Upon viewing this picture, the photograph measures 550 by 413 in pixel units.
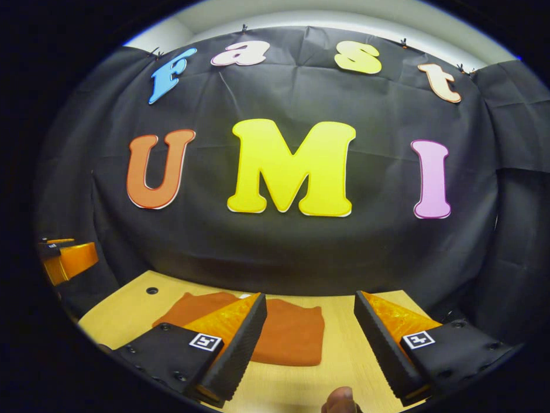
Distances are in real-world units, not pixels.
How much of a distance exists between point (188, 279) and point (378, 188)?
656 millimetres

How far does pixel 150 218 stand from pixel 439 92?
1125 millimetres

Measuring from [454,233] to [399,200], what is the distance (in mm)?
305

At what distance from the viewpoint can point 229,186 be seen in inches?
18.35

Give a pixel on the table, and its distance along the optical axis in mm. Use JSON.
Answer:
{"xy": [344, 348], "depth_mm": 285}

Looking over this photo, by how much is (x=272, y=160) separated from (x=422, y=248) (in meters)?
0.545

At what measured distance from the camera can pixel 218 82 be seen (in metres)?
0.461

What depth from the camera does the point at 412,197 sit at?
0.440 m

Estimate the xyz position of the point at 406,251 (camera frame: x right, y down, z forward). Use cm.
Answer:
(39.0, 15.4, 45.3)

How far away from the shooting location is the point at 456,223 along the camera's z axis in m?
0.427

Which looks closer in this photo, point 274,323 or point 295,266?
point 274,323

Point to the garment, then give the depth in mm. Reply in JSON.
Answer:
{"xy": [289, 339], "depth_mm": 316}

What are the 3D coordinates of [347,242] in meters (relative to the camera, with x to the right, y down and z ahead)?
(0.182, 0.105, 0.446)

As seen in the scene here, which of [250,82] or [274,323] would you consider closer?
[274,323]

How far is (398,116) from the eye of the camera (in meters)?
0.430

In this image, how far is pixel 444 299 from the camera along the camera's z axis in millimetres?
482

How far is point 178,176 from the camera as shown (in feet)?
1.503

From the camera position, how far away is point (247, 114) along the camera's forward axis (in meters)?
0.461
